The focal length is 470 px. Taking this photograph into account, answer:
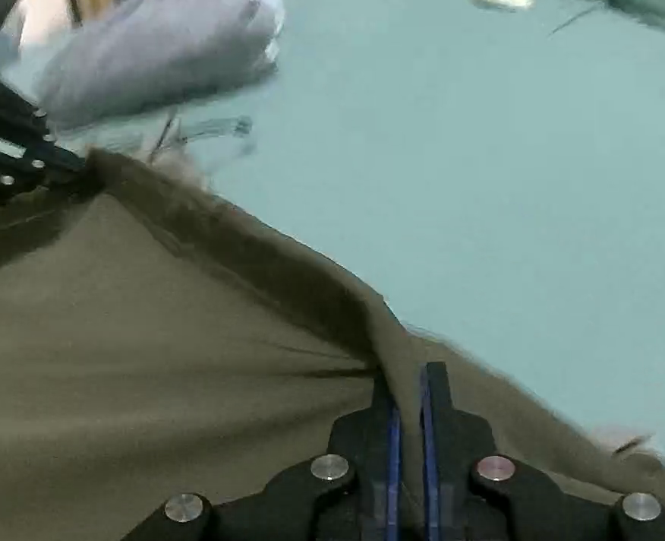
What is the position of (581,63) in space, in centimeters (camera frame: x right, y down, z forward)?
(34.0, -29.4, 54.7)

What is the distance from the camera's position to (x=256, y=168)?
0.46 m

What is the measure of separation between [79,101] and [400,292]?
427 millimetres

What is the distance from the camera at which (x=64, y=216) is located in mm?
288

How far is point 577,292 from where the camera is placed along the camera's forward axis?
1.051 feet

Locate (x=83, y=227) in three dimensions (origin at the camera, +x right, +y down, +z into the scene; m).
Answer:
(-0.166, -0.026, 0.278)

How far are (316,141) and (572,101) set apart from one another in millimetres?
310

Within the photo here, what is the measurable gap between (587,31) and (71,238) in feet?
2.55

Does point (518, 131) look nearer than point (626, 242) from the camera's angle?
No

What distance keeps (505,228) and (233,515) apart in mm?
347

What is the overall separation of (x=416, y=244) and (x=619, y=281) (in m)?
0.17

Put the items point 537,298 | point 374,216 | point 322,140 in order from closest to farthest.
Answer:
point 537,298 < point 374,216 < point 322,140

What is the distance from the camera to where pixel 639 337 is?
286 mm

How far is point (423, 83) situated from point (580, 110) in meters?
0.19

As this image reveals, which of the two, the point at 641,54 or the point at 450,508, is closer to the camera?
the point at 450,508

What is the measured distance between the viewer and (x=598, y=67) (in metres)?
0.54

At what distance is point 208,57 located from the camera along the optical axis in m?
0.47

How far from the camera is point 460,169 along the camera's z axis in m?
0.42

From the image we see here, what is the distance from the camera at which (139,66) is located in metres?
0.46

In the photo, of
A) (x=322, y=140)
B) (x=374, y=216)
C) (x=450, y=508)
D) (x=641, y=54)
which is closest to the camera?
(x=450, y=508)

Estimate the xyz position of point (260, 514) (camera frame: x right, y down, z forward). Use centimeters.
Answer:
(-1.4, 4.2, 7.3)

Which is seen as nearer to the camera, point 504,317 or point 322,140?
point 504,317

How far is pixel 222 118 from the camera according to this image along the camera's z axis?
20.81 inches
